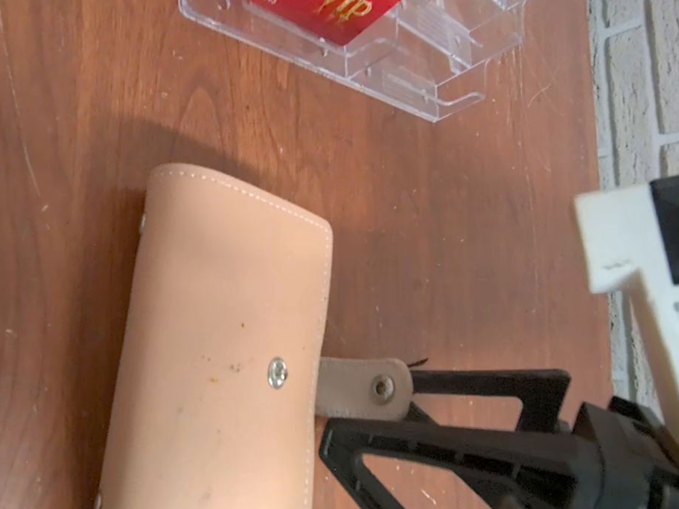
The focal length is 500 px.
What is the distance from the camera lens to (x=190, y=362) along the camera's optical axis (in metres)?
0.143

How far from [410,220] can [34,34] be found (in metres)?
0.213

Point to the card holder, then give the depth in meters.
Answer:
[218, 376], 0.150 meters

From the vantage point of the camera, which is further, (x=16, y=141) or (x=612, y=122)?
(x=612, y=122)

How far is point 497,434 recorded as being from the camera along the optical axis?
17.5cm

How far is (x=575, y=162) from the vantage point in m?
0.595

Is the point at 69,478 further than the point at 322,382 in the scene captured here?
No

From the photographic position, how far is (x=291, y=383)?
0.176 metres

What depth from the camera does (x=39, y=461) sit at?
0.125 meters

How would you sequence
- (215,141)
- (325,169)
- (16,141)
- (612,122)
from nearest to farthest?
(16,141) → (215,141) → (325,169) → (612,122)

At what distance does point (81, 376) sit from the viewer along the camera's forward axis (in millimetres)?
136

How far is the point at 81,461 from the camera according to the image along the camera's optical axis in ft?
0.441

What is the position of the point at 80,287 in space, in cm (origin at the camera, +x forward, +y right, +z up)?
(13.7, -7.7, -0.9)

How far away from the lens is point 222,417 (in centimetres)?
15.1

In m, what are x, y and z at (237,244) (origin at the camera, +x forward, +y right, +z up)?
(0.159, -0.034, 0.003)

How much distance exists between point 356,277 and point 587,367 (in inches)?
16.21

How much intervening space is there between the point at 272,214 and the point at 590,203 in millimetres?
104

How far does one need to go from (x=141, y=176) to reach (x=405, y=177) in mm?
174

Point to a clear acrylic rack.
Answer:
(364, 45)
